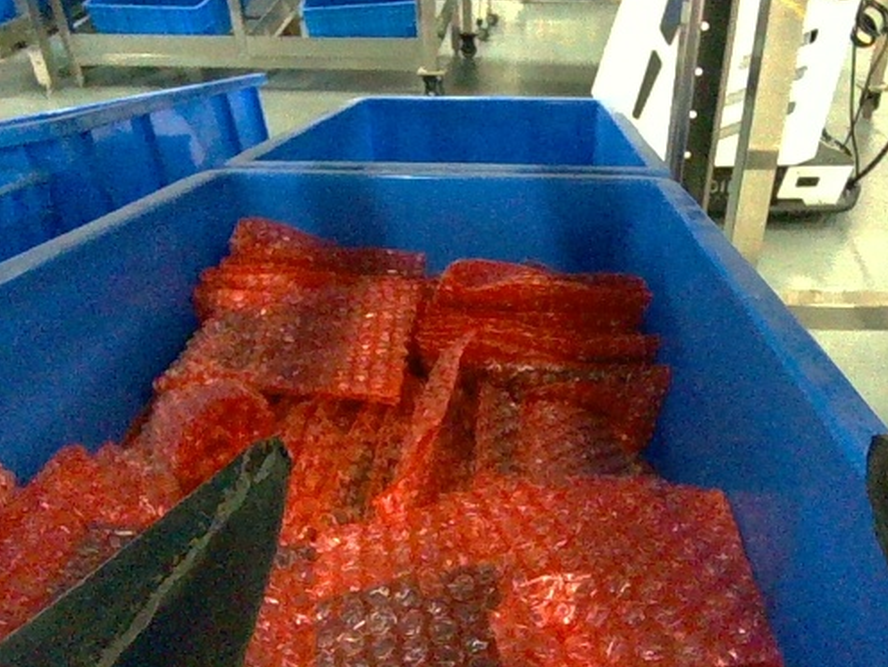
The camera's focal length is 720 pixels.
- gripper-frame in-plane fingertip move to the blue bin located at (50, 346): 9.2 inches left; 4.8 inches down
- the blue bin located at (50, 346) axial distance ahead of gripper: 8.2 inches
